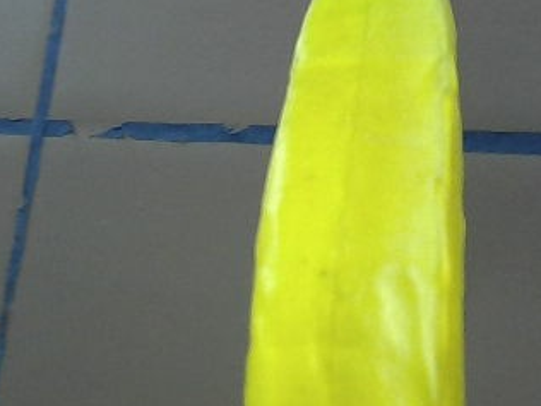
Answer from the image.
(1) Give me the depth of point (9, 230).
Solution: 461 millimetres
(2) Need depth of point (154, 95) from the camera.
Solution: 432 millimetres
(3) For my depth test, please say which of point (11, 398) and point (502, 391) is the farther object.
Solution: point (11, 398)
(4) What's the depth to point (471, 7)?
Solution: 361 millimetres
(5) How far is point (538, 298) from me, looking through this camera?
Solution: 325 millimetres
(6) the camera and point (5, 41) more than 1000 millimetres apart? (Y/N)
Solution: N
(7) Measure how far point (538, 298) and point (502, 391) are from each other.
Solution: 41 millimetres
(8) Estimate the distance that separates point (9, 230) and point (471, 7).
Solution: 283 millimetres
